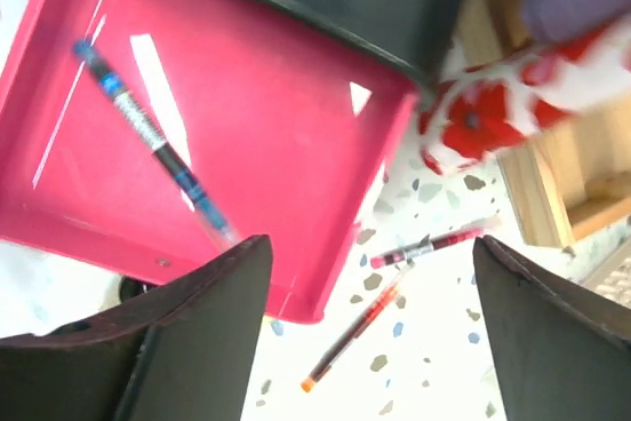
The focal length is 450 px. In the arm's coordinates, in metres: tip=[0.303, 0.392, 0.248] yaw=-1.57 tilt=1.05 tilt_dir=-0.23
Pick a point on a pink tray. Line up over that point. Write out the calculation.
Pink tray: at (255, 95)
Going straight down, the gripper lands at: (296, 246)
Gap right in the picture: about -0.028 m
Gap up in the picture: about 0.080 m
Picture right, in the arm's axes = (cos(yaw), sin(yaw)) = (cos(-1.57), sin(-1.57)) = (0.001, -1.000)
Picture up, in the arm's axes = (-sin(yaw), cos(yaw)) = (1.000, 0.001)
Move = gap right * picture right + gap up * picture up = -0.028 * (0.001, -1.000) + 0.080 * (1.000, 0.001) = (0.080, 0.028) m
New position = tip + move = (0.303, 0.392) + (0.080, 0.028) = (0.383, 0.420) m
Distance to move = sqrt(0.080^2 + 0.028^2) = 0.085 m
Lined up already (within 0.02 m)? 0.085 >= 0.02, so no
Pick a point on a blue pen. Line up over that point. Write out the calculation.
Blue pen: at (118, 93)
Going straight down, the gripper lands at: (296, 246)
Gap right in the picture: about -0.093 m
Gap up in the picture: about 0.073 m
Picture right, in the arm's axes = (cos(yaw), sin(yaw)) = (cos(-1.57), sin(-1.57)) = (0.001, -1.000)
Picture up, in the arm's axes = (-sin(yaw), cos(yaw)) = (1.000, 0.001)
Move = gap right * picture right + gap up * picture up = -0.093 * (0.001, -1.000) + 0.073 * (1.000, 0.001) = (0.073, 0.093) m
New position = tip + move = (0.303, 0.392) + (0.073, 0.093) = (0.376, 0.485) m
Distance to move = sqrt(0.073^2 + 0.093^2) = 0.118 m
Lined up already (within 0.02 m)? 0.118 >= 0.02, so no
